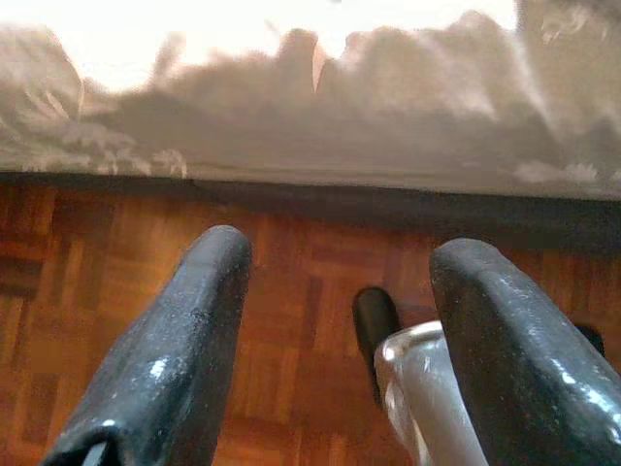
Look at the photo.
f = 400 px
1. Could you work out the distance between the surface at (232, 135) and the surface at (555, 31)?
around 23.4 centimeters
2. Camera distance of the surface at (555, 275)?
around 65.0 centimeters
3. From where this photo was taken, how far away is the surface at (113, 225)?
around 74.0 centimeters
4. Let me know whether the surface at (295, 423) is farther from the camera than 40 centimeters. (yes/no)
yes
